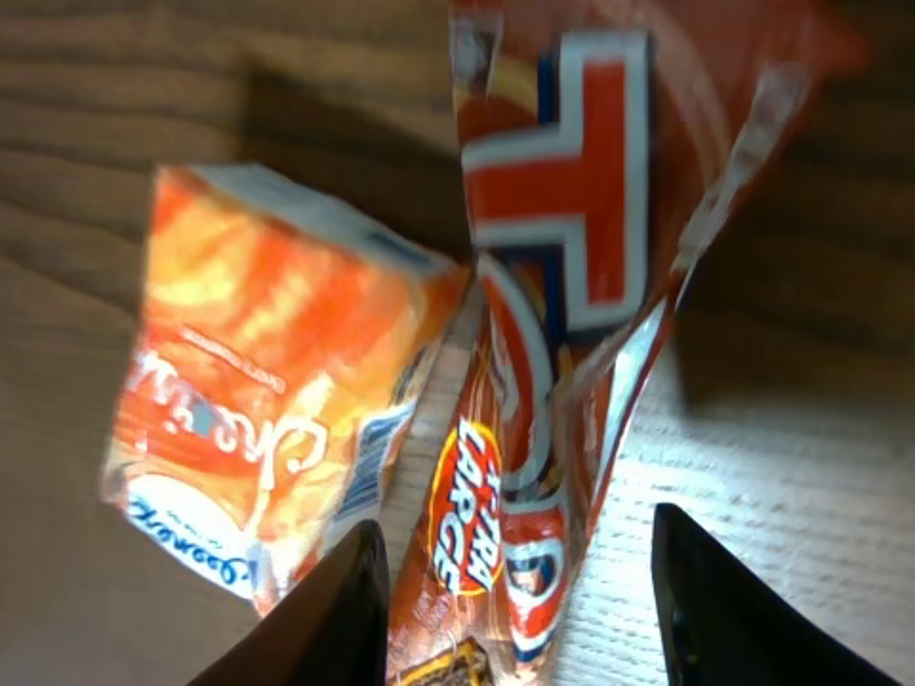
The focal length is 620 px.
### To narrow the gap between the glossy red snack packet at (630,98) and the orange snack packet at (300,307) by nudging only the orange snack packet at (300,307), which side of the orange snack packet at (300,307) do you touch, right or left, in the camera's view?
left

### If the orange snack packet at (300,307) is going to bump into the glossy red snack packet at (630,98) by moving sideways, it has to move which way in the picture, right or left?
right

